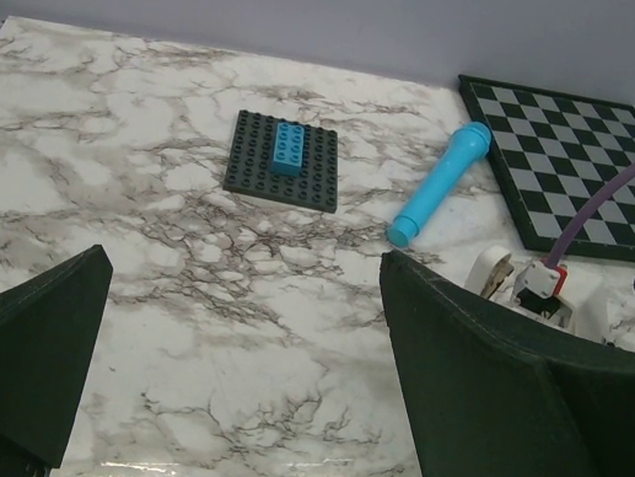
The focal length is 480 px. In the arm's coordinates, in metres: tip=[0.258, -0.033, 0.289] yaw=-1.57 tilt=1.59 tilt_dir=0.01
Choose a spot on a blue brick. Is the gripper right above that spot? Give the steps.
Blue brick: pixel (288, 149)
Where the gripper would land: (178, 465)
Error right in the image ≈ 0.085 m
Error up in the image ≈ 0.317 m
Image right, in the arm's axes = (cos(yaw), sin(yaw)) = (cos(-1.57), sin(-1.57)) = (0.001, -1.000)
Image up, in the arm's axes = (-sin(yaw), cos(yaw)) = (1.000, 0.001)
Move = error right · image right + error up · image up = 0.085 · (0.001, -1.000) + 0.317 · (1.000, 0.001) = (0.317, -0.085) m
New position = tip + move = (0.258, -0.033) + (0.317, -0.085) = (0.575, -0.118) m
Length of the move = √(0.317² + (-0.085)²) = 0.328 m
Lined up (within 0.02 m)? 0.328 ≥ 0.02, so no
